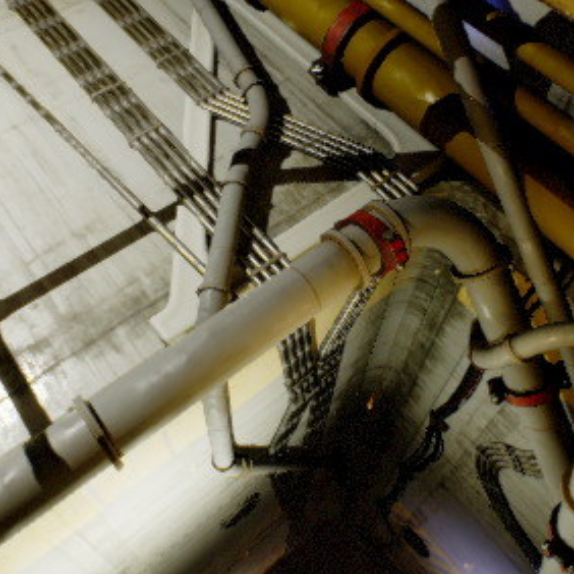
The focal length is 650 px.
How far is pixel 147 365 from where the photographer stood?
17.3ft

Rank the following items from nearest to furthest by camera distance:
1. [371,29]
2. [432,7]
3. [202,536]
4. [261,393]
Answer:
[432,7] → [371,29] → [261,393] → [202,536]

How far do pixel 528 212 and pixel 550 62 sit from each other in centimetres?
144

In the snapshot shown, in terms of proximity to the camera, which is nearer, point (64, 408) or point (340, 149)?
point (64, 408)

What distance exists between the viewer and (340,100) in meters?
7.56

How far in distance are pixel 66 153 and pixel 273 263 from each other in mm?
2708

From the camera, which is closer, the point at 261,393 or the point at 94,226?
the point at 94,226

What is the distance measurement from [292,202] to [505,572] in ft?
30.0

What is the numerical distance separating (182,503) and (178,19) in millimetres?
6618

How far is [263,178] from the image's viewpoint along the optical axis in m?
6.93

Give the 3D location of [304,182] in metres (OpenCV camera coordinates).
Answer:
(0.19, -1.17, 6.92)

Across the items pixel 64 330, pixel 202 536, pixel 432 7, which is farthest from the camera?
pixel 202 536

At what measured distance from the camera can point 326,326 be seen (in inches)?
323

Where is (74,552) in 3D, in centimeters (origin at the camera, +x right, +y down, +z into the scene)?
(-242, 295, 794)

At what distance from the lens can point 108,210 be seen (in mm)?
6661

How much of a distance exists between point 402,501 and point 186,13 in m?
11.4

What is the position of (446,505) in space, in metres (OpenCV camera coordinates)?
(3.06, 4.06, 13.02)

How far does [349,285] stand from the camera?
19.2 ft

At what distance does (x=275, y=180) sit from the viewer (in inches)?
273

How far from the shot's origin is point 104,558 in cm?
893

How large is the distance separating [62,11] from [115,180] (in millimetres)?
3176

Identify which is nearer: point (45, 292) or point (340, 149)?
point (45, 292)

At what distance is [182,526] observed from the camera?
1046 cm
